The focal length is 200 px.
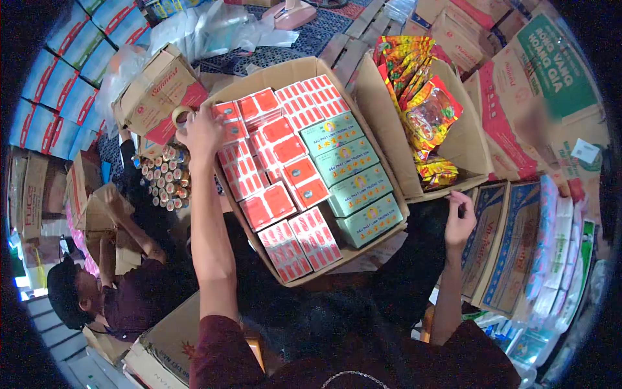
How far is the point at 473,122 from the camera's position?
0.433 metres

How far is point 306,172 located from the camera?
0.458 meters

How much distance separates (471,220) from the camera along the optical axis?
34.2 cm

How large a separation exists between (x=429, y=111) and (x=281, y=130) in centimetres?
41.1

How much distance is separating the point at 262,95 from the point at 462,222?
578mm

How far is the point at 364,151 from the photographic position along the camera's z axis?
17.69 inches

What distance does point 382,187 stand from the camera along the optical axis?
445 mm

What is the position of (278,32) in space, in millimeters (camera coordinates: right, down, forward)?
(-213, -1056, 960)

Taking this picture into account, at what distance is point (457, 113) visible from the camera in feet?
1.563

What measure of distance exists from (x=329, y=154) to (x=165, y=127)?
2.132ft

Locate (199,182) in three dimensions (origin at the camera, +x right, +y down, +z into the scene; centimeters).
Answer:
(-19.7, -2.3, 31.2)

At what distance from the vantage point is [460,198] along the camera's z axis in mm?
361

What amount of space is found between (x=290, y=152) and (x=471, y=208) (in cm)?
44.6

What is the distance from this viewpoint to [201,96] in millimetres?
647

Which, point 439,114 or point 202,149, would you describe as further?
point 439,114

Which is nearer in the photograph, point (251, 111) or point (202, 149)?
point (202, 149)

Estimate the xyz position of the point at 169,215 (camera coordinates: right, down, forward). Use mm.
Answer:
(-674, 97, 768)

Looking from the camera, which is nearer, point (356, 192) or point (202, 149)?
point (202, 149)

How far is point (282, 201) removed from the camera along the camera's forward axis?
1.452 feet

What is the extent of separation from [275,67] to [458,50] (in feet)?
2.633

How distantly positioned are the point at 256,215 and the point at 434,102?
22.27 inches
